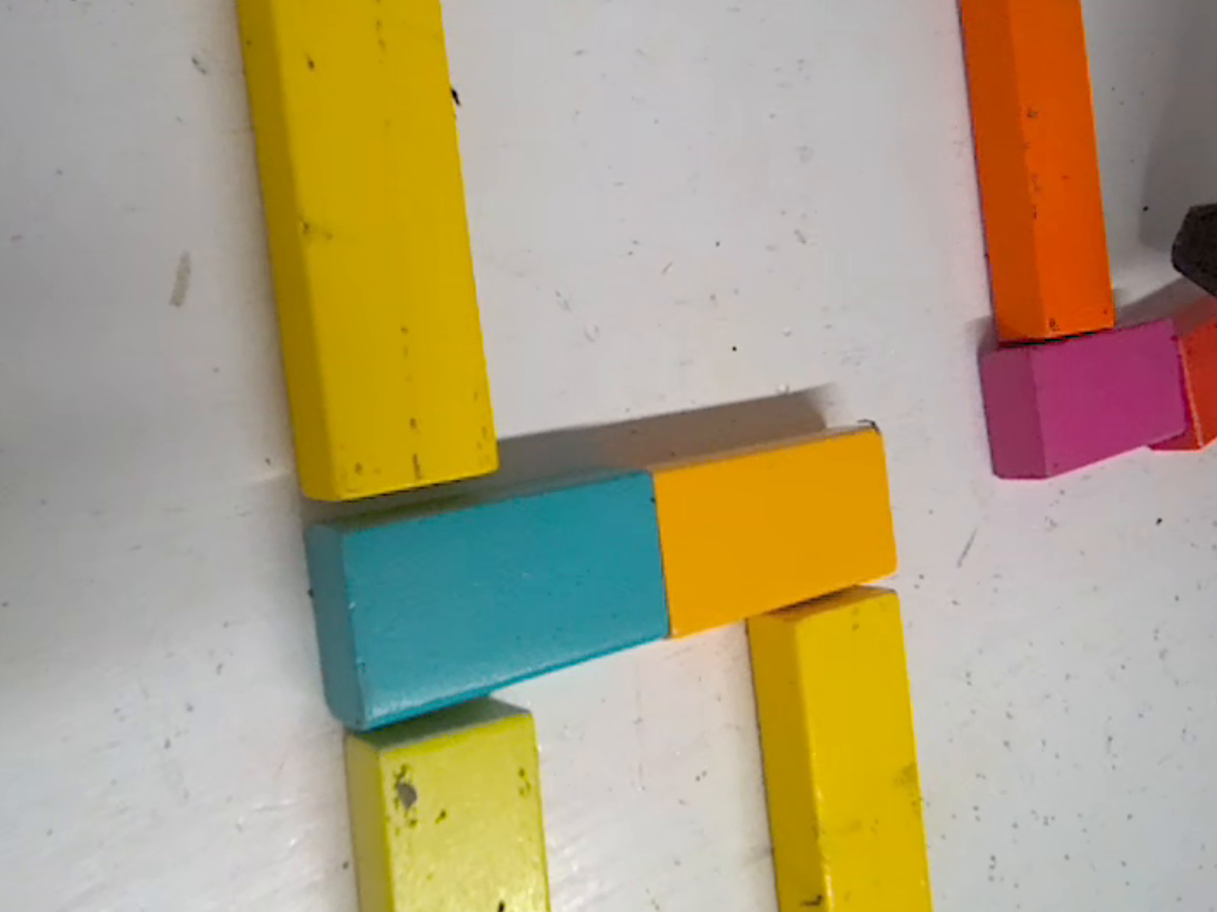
Question: The teal block at (x=474, y=596) — how wide is it in reality?
Answer: roughly 0.029 meters

Question: Report the point-to-point distance between the long yellow plank at (x=830, y=653) and the teal block at (x=474, y=596).
Answer: 0.081 meters or so.

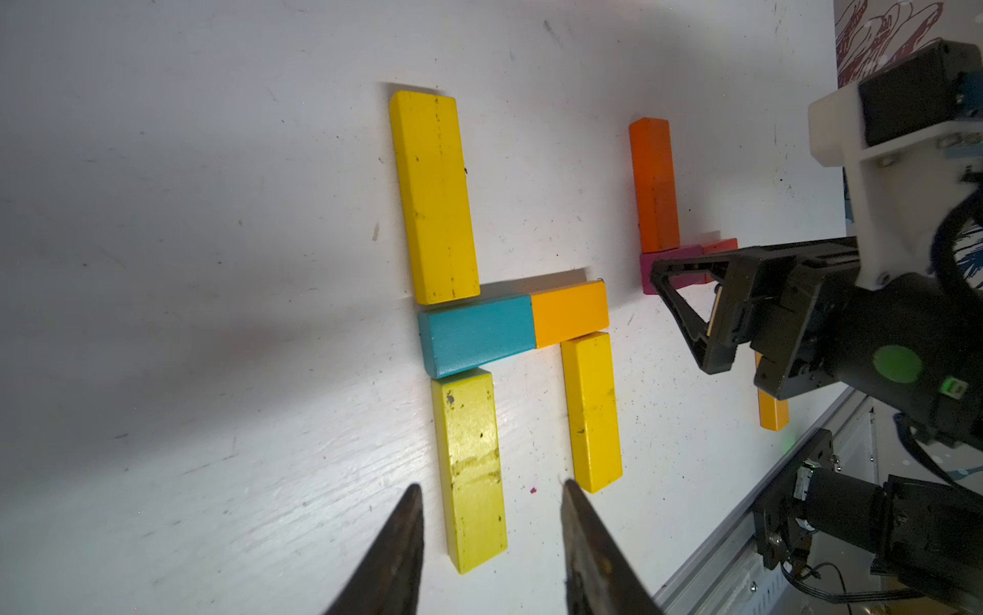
Question: The yellow block at (x=425, y=114) — how wide is it in reality?
Answer: roughly 0.031 meters

Question: Report the point-to-point distance between the yellow block at (x=425, y=114) and the teal rectangular block at (x=476, y=334).
Answer: 0.099 meters or so.

